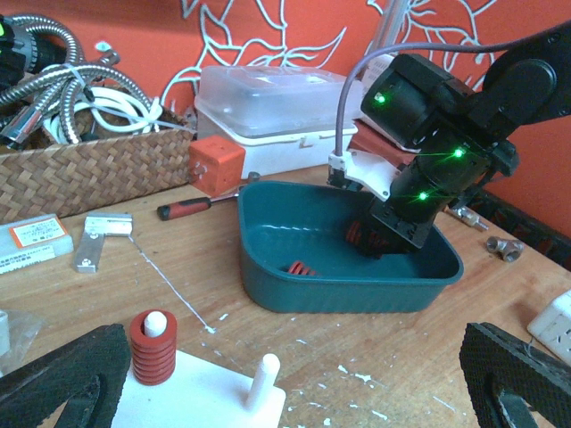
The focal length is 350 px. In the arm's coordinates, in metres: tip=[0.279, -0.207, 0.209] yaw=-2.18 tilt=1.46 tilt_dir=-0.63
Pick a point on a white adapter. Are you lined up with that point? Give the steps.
White adapter: pixel (550, 327)
Going straight down, the gripper lands: below the image
Error right in the image ≈ 0.329 m
Error up in the image ≈ 0.201 m
Image right, in the arm's axes = (cos(yaw), sin(yaw)) = (cos(-2.18), sin(-2.18)) = (-0.572, -0.820)
Image up, in the arm's axes = (-sin(yaw), cos(yaw)) = (0.820, -0.572)
Move = error right × image right + error up × image up = 0.329 × (-0.572, -0.820) + 0.201 × (0.820, -0.572) = (-0.023, -0.385) m
Goal = tip + move = (0.279, -0.207) + (-0.023, -0.385) = (0.256, -0.592) m
Length of the move = √((-0.023)² + (-0.385)²) = 0.386 m
Lined up (within 0.02 m)? 0.386 ≥ 0.02, so no
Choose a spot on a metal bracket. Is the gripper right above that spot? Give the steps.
Metal bracket: pixel (102, 225)
Going straight down, the gripper lands: below the image
Error right in the image ≈ -0.174 m
Error up in the image ≈ 0.243 m
Image right, in the arm's axes = (cos(yaw), sin(yaw)) = (cos(-2.18), sin(-2.18)) = (-0.572, -0.820)
Image up, in the arm's axes = (-sin(yaw), cos(yaw)) = (0.820, -0.572)
Move = error right × image right + error up × image up = -0.174 × (-0.572, -0.820) + 0.243 × (0.820, -0.572) = (0.299, 0.004) m
Goal = tip + move = (0.279, -0.207) + (0.299, 0.004) = (0.578, -0.203) m
Length of the move = √(0.299² + 0.004²) = 0.299 m
Lined up (within 0.02 m)? 0.299 ≥ 0.02, so no
